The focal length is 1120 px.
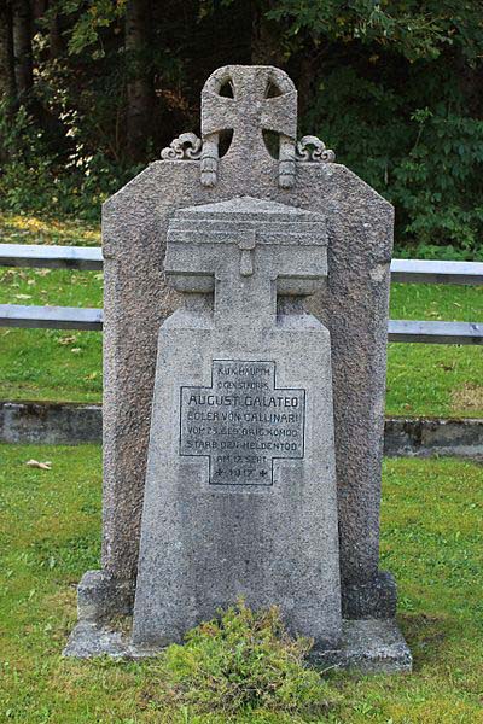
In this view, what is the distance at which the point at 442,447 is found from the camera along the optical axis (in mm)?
6676

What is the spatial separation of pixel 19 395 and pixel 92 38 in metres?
7.67

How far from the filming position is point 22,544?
5242 mm

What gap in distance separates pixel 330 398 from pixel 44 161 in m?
13.0

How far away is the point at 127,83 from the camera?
1559cm

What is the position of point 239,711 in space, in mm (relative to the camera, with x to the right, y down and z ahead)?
(-6, 1116, 3566)

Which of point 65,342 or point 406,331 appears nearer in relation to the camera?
point 406,331

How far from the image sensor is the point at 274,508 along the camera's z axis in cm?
391

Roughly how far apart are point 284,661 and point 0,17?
1525 centimetres

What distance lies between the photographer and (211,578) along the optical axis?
156 inches

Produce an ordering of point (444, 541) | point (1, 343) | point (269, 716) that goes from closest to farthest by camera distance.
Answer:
point (269, 716)
point (444, 541)
point (1, 343)

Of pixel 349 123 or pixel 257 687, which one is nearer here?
pixel 257 687

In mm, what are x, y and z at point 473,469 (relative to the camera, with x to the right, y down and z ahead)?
(1351, 628, 6488)

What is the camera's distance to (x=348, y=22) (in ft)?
39.5

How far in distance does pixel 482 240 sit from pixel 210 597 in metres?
9.55

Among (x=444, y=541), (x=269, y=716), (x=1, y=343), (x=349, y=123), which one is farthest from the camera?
(x=349, y=123)

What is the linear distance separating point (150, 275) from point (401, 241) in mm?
8850

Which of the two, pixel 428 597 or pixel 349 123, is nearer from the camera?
pixel 428 597

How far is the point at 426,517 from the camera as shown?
18.8 feet

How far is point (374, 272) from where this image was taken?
419 centimetres

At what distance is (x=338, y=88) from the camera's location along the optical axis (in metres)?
13.0

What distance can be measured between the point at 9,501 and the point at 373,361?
2.44 metres

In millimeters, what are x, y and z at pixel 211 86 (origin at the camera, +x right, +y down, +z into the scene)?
(-111, -1040, 4207)
